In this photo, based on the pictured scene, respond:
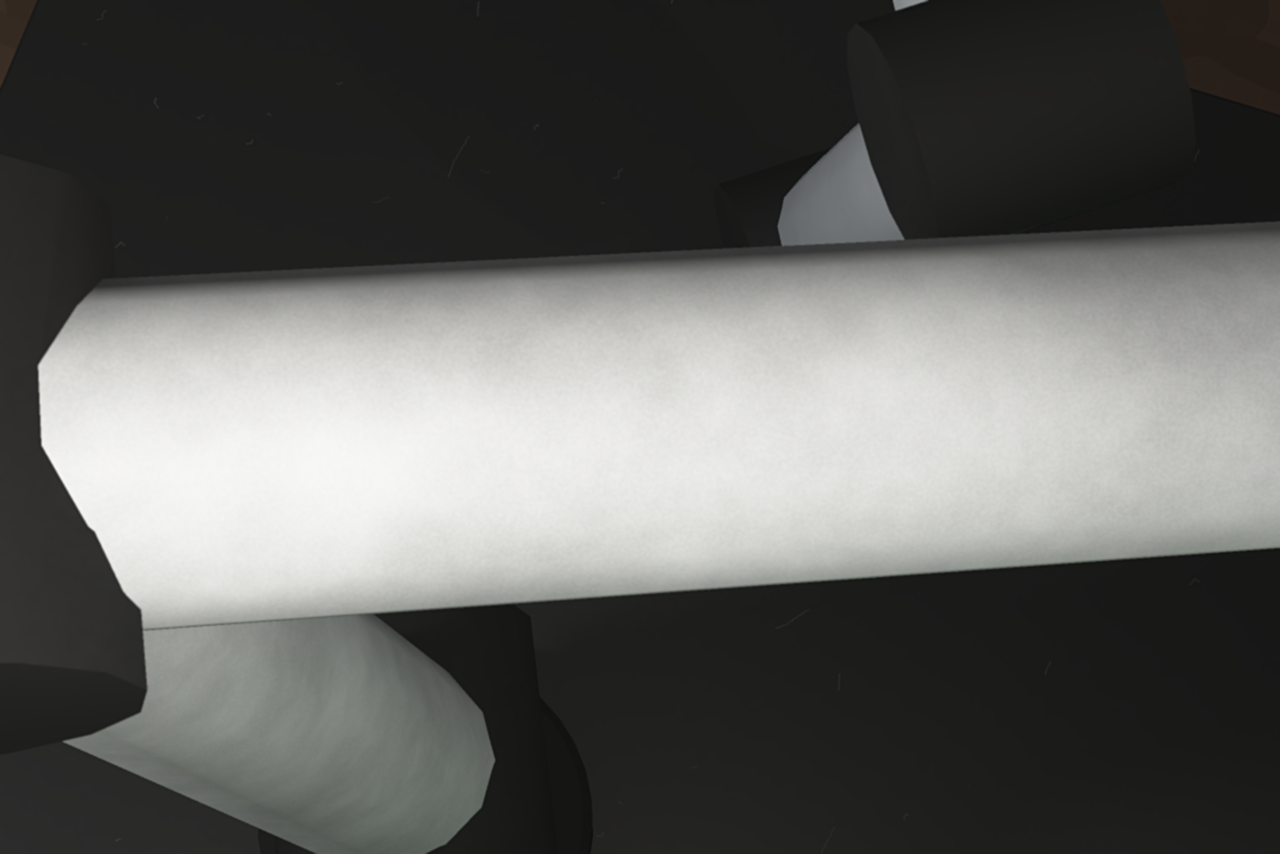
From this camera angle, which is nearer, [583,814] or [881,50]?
[881,50]

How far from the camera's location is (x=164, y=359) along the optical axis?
26.12 inches

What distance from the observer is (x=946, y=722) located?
1.31 metres

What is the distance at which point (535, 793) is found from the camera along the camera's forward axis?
1.14 meters

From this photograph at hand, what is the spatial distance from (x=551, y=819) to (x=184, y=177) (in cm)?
39.3

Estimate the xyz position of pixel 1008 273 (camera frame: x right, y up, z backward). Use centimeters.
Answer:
(8.9, 3.7, -71.4)

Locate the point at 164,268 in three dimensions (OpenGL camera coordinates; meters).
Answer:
(-0.220, 0.073, -1.364)

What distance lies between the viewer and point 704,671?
131.3cm

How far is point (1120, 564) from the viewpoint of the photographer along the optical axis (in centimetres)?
132.8

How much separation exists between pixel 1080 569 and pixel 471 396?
2.293ft

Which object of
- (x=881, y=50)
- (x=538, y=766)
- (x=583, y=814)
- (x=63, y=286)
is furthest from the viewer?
(x=583, y=814)

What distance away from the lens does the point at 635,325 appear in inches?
27.06

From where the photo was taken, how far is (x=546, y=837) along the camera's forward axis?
3.749ft

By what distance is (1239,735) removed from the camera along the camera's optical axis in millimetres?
1306

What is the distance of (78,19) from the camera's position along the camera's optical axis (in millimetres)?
1399

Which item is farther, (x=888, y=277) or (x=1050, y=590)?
(x=1050, y=590)

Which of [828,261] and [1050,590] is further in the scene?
[1050,590]

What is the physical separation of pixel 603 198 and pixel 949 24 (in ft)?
1.68

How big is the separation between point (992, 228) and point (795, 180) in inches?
14.21

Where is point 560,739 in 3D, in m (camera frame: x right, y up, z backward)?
(-0.034, -0.135, -1.268)

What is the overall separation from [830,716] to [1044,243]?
1.980 feet

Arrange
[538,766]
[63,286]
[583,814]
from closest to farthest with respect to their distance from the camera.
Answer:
[63,286] → [538,766] → [583,814]

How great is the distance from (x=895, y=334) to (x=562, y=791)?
600mm
